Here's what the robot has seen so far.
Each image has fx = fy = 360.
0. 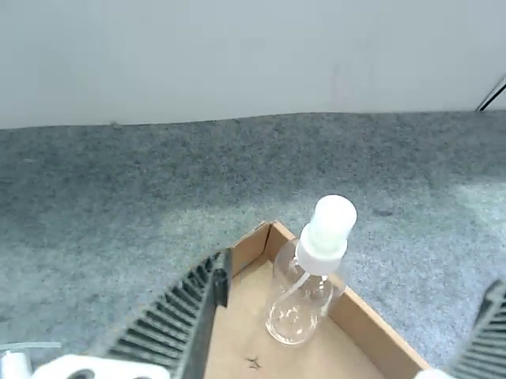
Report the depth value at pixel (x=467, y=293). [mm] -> Approximately 292 millimeters
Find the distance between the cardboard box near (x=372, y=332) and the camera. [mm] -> Approximately 238 millimeters
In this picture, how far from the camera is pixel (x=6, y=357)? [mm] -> Approximately 229 millimeters
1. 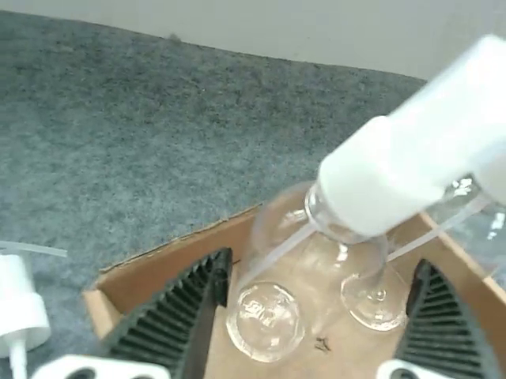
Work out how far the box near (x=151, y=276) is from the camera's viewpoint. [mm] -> Approximately 153 millimeters
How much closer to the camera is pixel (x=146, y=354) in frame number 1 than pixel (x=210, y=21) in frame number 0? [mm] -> 224 millimeters
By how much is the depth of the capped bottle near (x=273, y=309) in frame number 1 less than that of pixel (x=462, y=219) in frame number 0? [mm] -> 154 millimeters
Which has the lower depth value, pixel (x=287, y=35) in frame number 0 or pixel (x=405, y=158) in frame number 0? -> Pixel (x=287, y=35) in frame number 0
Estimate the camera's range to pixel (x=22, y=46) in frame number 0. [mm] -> Approximately 297 millimeters
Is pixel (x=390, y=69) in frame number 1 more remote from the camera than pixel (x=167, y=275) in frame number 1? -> Yes
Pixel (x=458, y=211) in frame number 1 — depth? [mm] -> Approximately 122 millimeters
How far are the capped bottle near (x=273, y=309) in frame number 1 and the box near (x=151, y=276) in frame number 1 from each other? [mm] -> Approximately 65 millimeters
